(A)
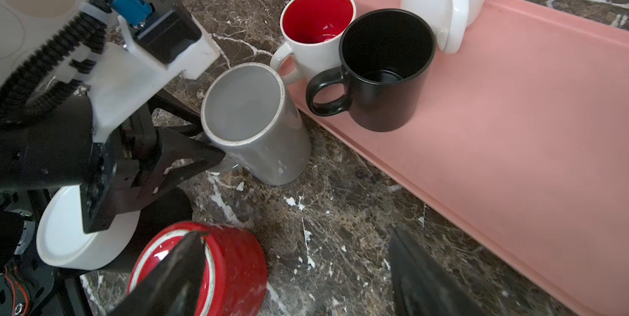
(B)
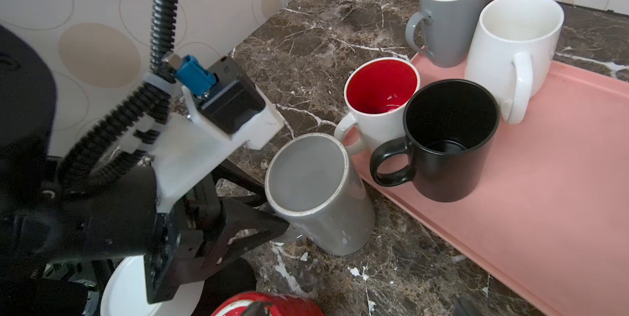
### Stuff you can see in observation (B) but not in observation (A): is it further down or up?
Up.

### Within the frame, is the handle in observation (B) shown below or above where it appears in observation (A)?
Below.

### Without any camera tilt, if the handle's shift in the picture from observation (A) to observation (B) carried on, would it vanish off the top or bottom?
Bottom.

